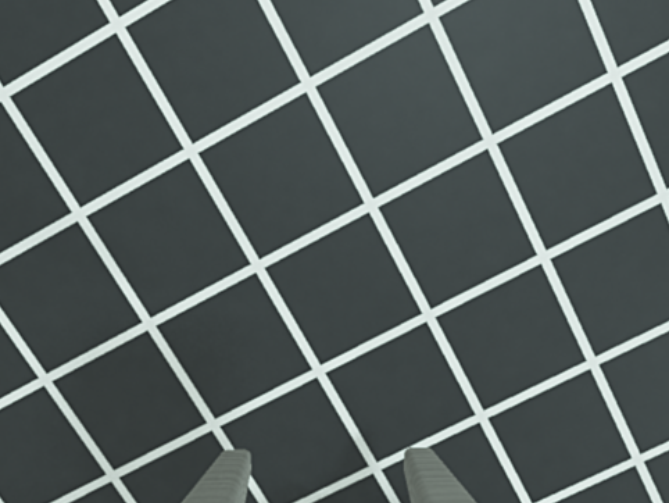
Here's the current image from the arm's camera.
**I'd like the distance from the camera to the surface at [632, 56].**
12.6 cm

**what depth is the surface at [64, 332] at**
13.7 cm

**For this image, determine the depth of the surface at [15, 498].**
14.6 cm

**I'd like the distance from the camera to the surface at [174, 453].**
14.4 cm

**Find the distance between the surface at [666, 238] and the camera.**
13.5 cm

**depth of the surface at [158, 100]**
12.6 cm

